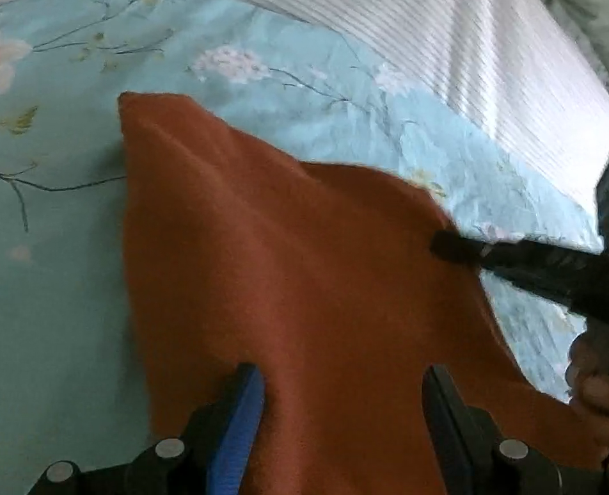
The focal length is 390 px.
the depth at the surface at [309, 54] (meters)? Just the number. 0.434
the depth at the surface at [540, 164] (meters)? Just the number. 0.657
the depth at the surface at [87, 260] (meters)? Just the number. 0.182
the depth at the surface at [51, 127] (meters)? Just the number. 0.219
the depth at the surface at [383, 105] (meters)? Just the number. 0.463
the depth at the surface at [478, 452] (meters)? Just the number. 0.073
